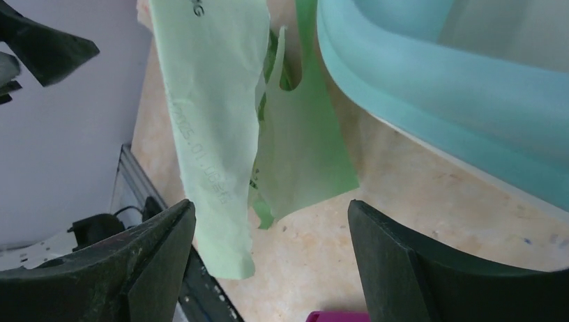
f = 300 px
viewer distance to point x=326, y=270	325mm
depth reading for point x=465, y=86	115mm
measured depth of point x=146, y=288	92mm
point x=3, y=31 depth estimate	272mm
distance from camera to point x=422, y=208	255mm
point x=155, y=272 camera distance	99mm
